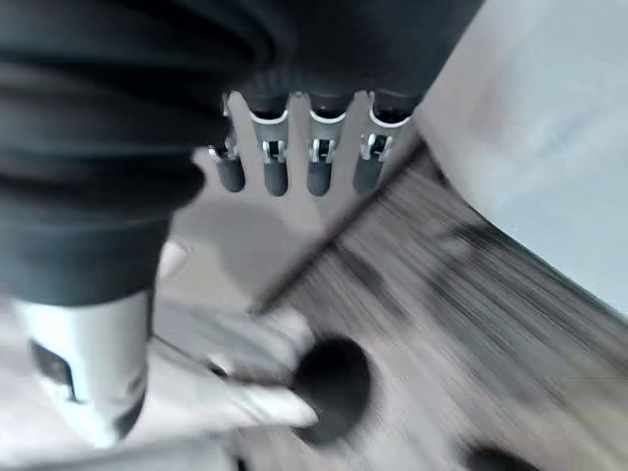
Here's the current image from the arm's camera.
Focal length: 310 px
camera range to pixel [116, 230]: 7 cm
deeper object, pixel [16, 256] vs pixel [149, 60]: pixel [16, 256]
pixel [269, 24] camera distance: 5 cm
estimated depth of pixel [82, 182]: 5 cm
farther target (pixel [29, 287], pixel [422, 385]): pixel [422, 385]
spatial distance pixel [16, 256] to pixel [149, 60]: 5 cm
